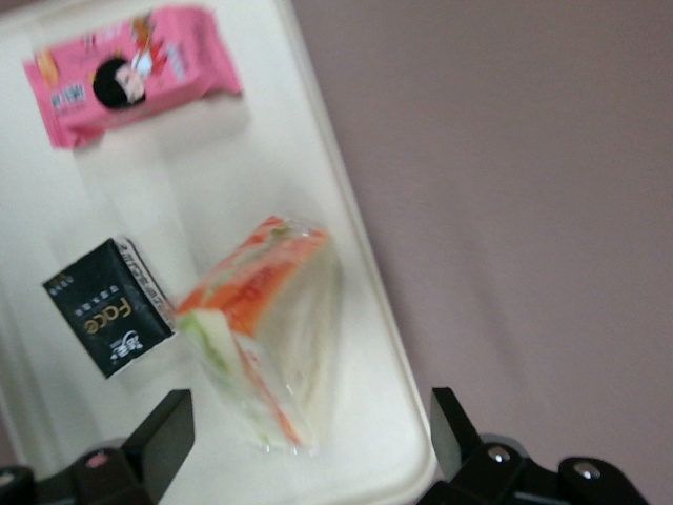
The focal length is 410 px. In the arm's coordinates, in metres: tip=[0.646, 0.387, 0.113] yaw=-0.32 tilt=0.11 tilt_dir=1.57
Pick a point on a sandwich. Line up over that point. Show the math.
Sandwich: at (269, 336)
Where the gripper would land: (334, 328)
Gap right in the picture ≈ -0.024 m
Gap up in the picture ≈ 0.014 m
Picture right, in the arm's axes = (cos(yaw), sin(yaw)) = (cos(-0.32), sin(-0.32)) = (0.949, -0.315)
Picture up, in the arm's axes = (-sin(yaw), cos(yaw)) = (0.315, 0.949)
Move = gap right × picture right + gap up × picture up = -0.024 × (0.949, -0.315) + 0.014 × (0.315, 0.949) = (-0.018, 0.021) m
Target = tip + move = (0.646, 0.387) + (-0.018, 0.021) = (0.628, 0.408) m
Distance to move = √((-0.018)² + 0.021²) = 0.028 m
Lined up before the move (within 0.02 m)? 0.028 ≥ 0.02, so no
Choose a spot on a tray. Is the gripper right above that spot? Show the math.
Tray: at (357, 316)
Where the gripper would land: (334, 328)
Gap right in the picture ≈ 0.015 m
Gap up in the picture ≈ 0.008 m
Picture right, in the arm's axes = (cos(yaw), sin(yaw)) = (cos(-0.32), sin(-0.32)) = (0.949, -0.315)
Picture up, in the arm's axes = (-sin(yaw), cos(yaw)) = (0.315, 0.949)
Move = gap right × picture right + gap up × picture up = 0.015 × (0.949, -0.315) + 0.008 × (0.315, 0.949) = (0.017, 0.003) m
Target = tip + move = (0.646, 0.387) + (0.017, 0.003) = (0.663, 0.390) m
Distance to move = √(0.017² + 0.003²) = 0.017 m
Lined up (within 0.02 m)? 0.017 < 0.02, so yes
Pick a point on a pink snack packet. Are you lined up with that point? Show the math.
Pink snack packet: at (131, 74)
Where the gripper would land: (334, 328)
Gap right in the picture ≈ -0.114 m
Gap up in the picture ≈ 0.158 m
Picture right, in the arm's axes = (cos(yaw), sin(yaw)) = (cos(-0.32), sin(-0.32)) = (0.949, -0.315)
Picture up, in the arm's axes = (-sin(yaw), cos(yaw)) = (0.315, 0.949)
Move = gap right × picture right + gap up × picture up = -0.114 × (0.949, -0.315) + 0.158 × (0.315, 0.949) = (-0.058, 0.186) m
Target = tip + move = (0.646, 0.387) + (-0.058, 0.186) = (0.588, 0.573) m
Distance to move = √((-0.058)² + 0.186²) = 0.195 m
Lined up (within 0.02 m)? 0.195 ≥ 0.02, so no
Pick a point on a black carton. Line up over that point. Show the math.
Black carton: at (105, 307)
Where the gripper would land: (334, 328)
Gap right in the picture ≈ -0.138 m
Gap up in the picture ≈ 0.020 m
Picture right, in the arm's axes = (cos(yaw), sin(yaw)) = (cos(-0.32), sin(-0.32)) = (0.949, -0.315)
Picture up, in the arm's axes = (-sin(yaw), cos(yaw)) = (0.315, 0.949)
Move = gap right × picture right + gap up × picture up = -0.138 × (0.949, -0.315) + 0.020 × (0.315, 0.949) = (-0.125, 0.062) m
Target = tip + move = (0.646, 0.387) + (-0.125, 0.062) = (0.521, 0.449) m
Distance to move = √((-0.125)² + 0.062²) = 0.140 m
Lined up before the move (within 0.02 m)? 0.140 ≥ 0.02, so no
